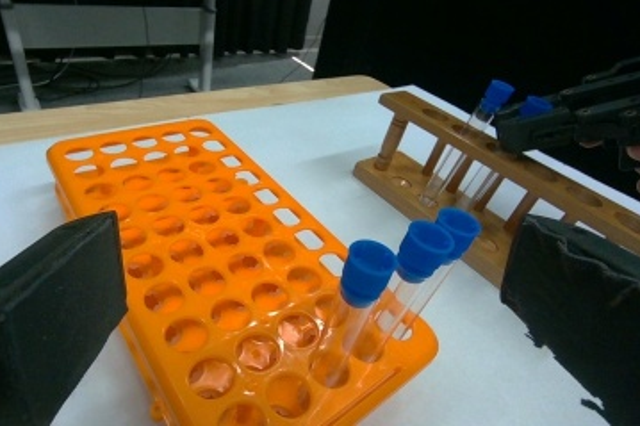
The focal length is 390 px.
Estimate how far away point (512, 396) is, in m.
0.23
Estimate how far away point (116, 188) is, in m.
0.24
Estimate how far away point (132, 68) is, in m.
2.03
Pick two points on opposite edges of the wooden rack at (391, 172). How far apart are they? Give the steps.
Physical size ≈ 9.1 cm
Edges: (471, 265), (528, 157)
Size in the image = √((528 - 471)² + (265 - 157)²) = 122 px
